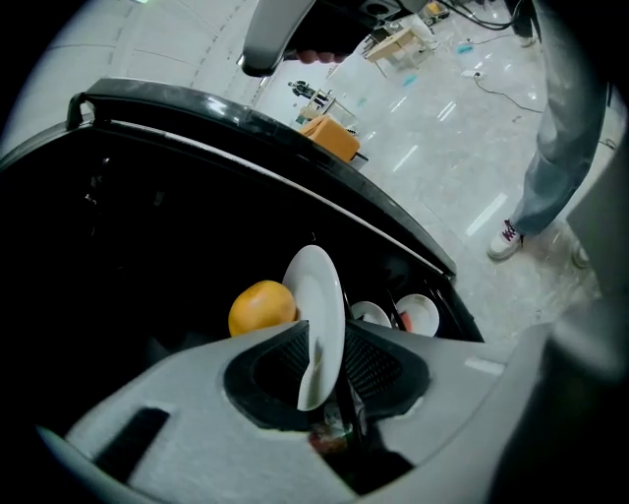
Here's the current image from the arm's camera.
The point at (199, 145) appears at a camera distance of 0.11 m.
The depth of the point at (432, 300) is 0.36 m.
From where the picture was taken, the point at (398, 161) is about 0.90 m away.
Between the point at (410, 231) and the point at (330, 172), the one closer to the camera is the point at (330, 172).
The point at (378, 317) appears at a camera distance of 0.29 m.
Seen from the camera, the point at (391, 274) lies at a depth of 0.33 m.
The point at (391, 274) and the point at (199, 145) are 0.41 m apart.
